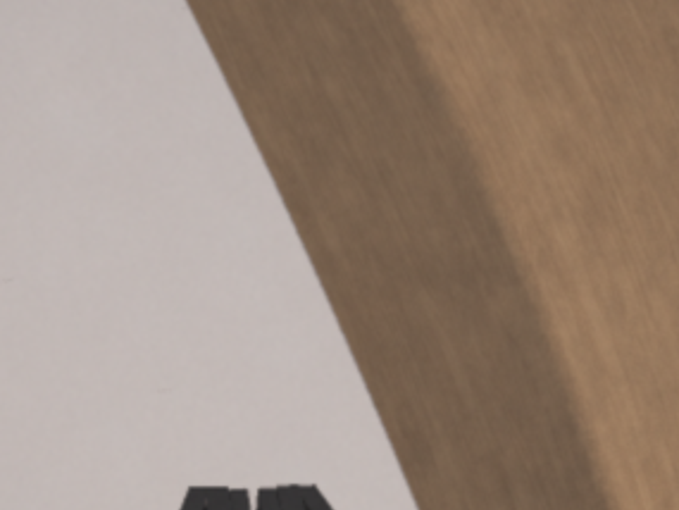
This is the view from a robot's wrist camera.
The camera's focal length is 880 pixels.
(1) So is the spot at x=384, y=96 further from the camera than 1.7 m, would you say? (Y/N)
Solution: N.
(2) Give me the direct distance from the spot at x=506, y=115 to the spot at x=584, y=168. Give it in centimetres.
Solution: 15.5 cm.
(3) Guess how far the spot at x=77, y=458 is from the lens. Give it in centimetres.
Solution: 25.9 cm.
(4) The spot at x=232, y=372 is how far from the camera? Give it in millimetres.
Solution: 290 mm.
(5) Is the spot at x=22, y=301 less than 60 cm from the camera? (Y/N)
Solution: Y.
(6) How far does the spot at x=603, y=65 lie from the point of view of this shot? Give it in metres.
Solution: 1.310 m.
